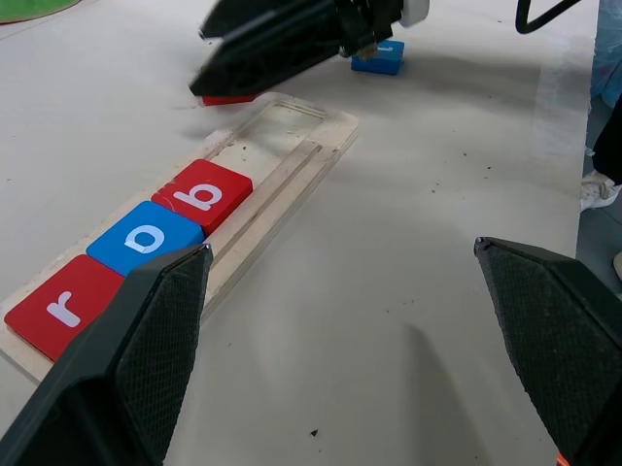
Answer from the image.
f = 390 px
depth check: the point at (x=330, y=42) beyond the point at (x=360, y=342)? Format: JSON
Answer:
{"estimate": true}
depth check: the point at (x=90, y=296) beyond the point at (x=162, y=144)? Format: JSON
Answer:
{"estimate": false}
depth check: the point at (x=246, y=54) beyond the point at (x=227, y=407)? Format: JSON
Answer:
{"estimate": true}
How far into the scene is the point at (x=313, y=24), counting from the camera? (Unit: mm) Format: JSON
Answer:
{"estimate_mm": 162}
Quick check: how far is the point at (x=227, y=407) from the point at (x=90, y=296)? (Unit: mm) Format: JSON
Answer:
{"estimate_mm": 57}
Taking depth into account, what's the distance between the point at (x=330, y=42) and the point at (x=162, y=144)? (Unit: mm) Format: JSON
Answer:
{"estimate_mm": 95}
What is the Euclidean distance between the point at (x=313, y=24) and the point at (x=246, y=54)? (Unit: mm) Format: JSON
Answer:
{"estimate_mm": 32}
